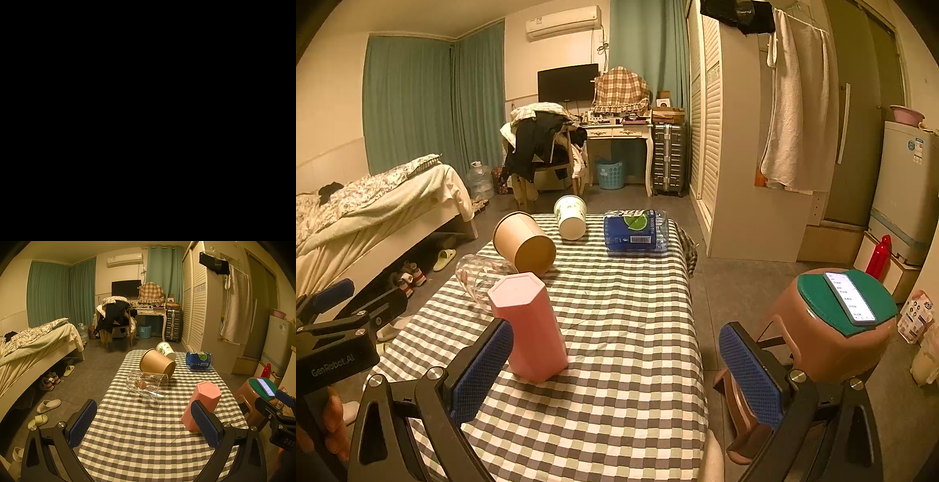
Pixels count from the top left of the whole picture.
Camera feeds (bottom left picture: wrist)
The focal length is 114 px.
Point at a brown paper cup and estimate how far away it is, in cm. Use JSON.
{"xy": [157, 364], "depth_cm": 33.5}
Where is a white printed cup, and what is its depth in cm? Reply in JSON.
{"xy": [165, 350], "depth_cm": 46.5}
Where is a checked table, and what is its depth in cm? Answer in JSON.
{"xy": [144, 426], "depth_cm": 22.2}
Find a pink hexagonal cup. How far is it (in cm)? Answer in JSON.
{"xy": [206, 395], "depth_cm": 17.0}
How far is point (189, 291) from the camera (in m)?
1.69
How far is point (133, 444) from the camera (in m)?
0.18
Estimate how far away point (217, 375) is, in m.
0.38
